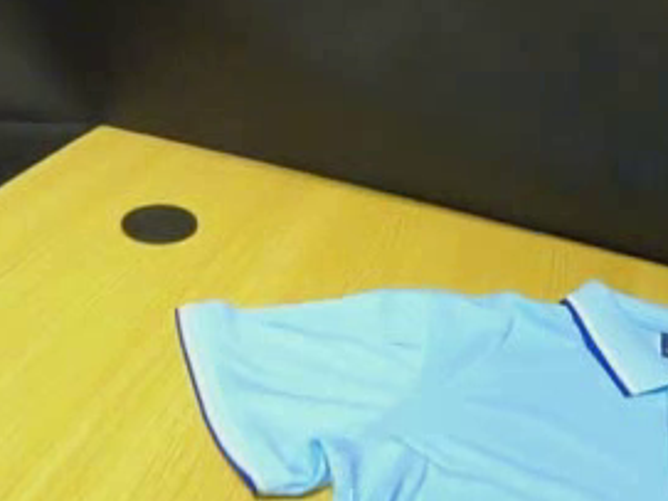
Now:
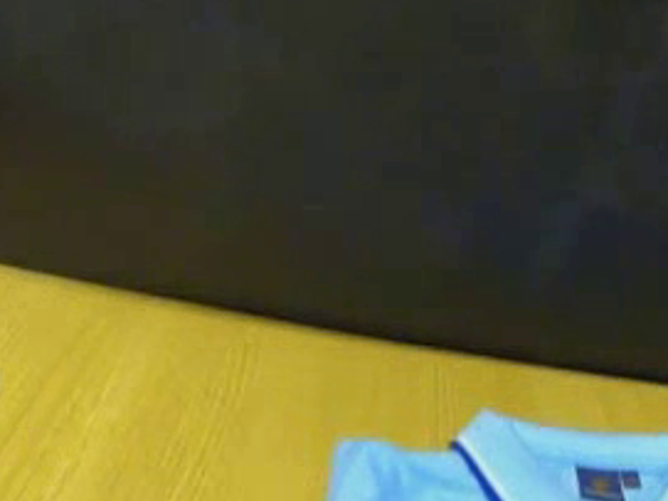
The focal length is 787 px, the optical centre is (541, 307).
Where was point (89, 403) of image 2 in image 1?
[273, 247]
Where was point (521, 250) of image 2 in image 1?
[632, 157]
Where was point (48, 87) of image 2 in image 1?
[255, 10]
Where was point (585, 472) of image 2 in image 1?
out of view
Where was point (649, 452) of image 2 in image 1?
out of view
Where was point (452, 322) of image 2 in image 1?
[572, 214]
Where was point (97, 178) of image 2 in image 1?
[291, 83]
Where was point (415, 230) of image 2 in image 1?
[547, 136]
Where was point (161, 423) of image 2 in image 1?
[330, 269]
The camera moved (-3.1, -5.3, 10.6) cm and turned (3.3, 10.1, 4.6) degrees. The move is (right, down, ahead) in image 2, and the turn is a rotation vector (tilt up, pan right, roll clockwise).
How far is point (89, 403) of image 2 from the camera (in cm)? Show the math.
In image 1: (273, 247)
Lens distortion: too large to triangulate
Depth ≈ 36.6 cm
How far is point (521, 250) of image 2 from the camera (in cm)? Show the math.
In image 1: (632, 157)
Lens distortion: too large to triangulate
Depth ≈ 46.5 cm
